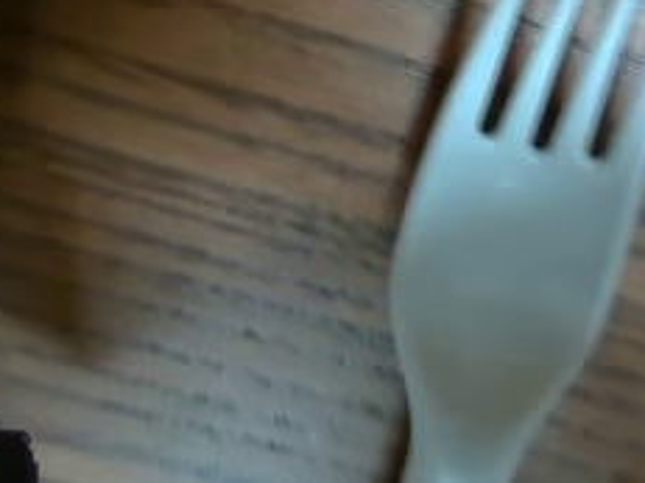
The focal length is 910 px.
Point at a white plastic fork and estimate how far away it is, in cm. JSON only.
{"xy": [526, 210], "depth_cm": 10.4}
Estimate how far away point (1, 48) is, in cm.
9.8
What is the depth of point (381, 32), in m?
0.100
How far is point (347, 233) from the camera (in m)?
0.106
